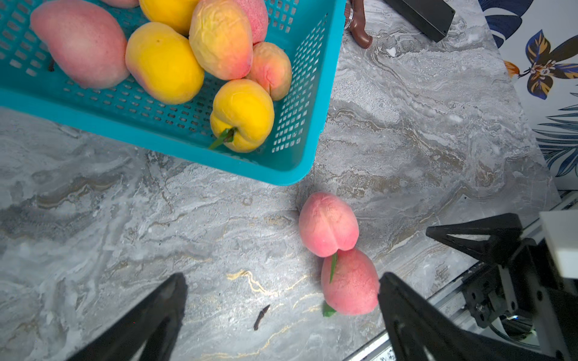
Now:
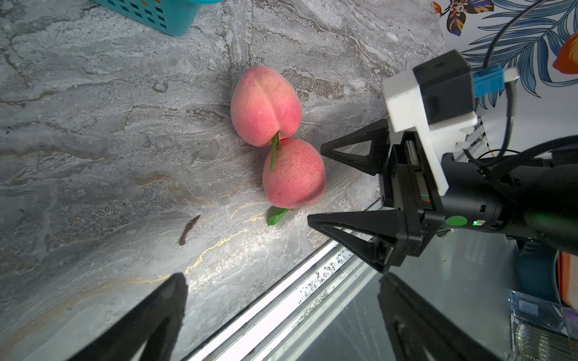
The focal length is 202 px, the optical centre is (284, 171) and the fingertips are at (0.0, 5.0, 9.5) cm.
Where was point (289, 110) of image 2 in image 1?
[348, 239]
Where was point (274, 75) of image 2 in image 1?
[336, 207]
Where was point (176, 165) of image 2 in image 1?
[255, 263]
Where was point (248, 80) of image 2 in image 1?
[315, 209]
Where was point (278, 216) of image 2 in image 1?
[333, 312]
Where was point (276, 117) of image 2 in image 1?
[336, 243]
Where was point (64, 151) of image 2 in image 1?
[187, 255]
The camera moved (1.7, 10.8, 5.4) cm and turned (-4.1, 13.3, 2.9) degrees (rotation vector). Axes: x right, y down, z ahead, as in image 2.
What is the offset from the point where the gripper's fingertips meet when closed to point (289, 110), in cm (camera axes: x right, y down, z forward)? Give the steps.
In image 1: (348, 239)
Lens distortion: small, but non-square pixels can throw off triangulation
Estimated depth ≈ 20.2 cm
Right of the camera ≈ 0.5 cm
Down from the camera ≈ -5.6 cm
Offset = (right, down, depth) - fingertips = (0.5, -5.6, 20.2) - (0.0, 5.0, 9.5) = (0.5, -10.6, 10.7) cm
Between the fingers? no
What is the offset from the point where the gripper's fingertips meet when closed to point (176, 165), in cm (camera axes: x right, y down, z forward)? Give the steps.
In image 1: (255, 263)
Lens distortion: small, but non-square pixels can throw off triangulation
Estimated depth ≈ 21.6 cm
Right of the camera = (x - centre x) · depth / focal length = (176 - 284) · 21.6 / 202 = -11.5 cm
Down from the camera = (y - centre y) · depth / focal length = (165 - 171) · 21.6 / 202 = -0.6 cm
Offset = (right, down, depth) - fingertips = (-11.5, -0.6, 21.6) - (0.0, 5.0, 9.5) = (-11.5, -5.6, 12.1) cm
Between the fingers? no
